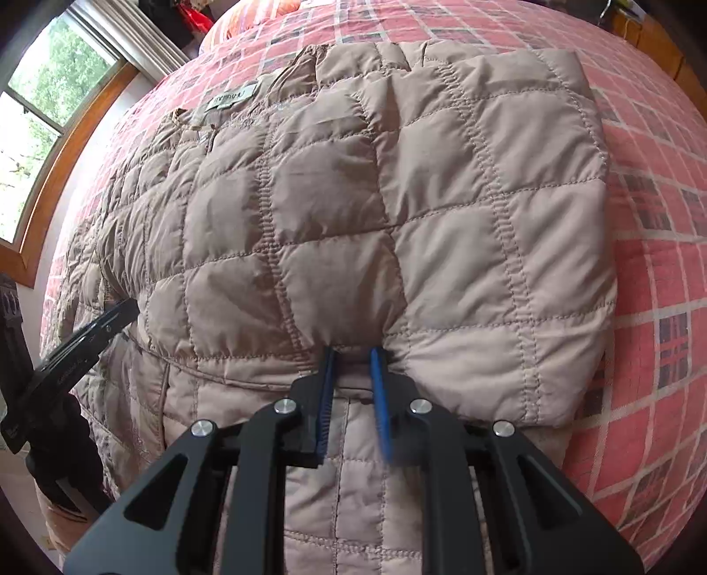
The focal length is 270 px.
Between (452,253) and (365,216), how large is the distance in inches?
1.74

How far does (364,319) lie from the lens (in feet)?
0.397

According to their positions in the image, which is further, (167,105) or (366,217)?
(167,105)

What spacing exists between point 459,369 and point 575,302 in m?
0.052

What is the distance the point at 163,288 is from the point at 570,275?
0.707 ft

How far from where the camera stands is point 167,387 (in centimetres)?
15.1

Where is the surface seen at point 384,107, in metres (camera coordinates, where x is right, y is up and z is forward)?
(0.016, 0.100, 0.123)

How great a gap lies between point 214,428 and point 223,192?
13.1 cm

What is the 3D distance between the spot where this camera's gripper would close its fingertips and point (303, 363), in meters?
0.027

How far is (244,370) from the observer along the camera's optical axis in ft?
0.438

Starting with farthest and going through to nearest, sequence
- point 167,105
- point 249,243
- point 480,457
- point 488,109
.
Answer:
point 167,105 → point 249,243 → point 488,109 → point 480,457

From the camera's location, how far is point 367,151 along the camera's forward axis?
0.405 ft

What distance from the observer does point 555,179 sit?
8.2 centimetres

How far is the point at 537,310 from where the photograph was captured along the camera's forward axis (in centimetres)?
8.3

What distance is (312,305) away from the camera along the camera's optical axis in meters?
0.126

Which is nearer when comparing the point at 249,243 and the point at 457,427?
the point at 457,427

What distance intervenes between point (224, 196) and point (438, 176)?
0.118 m

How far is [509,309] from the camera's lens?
8.9cm

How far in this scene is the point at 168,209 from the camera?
157 mm

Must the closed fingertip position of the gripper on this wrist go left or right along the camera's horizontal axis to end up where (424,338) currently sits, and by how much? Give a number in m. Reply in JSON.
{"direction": "right", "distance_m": 0.028}

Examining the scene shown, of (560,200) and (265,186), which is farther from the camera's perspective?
(265,186)

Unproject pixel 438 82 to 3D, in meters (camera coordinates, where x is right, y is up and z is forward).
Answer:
(0.044, 0.111, 0.107)

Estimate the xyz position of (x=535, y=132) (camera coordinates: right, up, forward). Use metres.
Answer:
(0.080, 0.071, 0.085)

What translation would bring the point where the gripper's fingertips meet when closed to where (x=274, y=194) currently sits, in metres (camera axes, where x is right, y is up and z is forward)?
(-0.043, 0.087, 0.000)

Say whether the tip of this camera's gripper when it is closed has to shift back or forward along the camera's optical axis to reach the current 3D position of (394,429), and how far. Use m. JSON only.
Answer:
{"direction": "back", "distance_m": 0.055}

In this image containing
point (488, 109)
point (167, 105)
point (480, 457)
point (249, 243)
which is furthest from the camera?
point (167, 105)

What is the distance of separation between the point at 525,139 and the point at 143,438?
317 millimetres
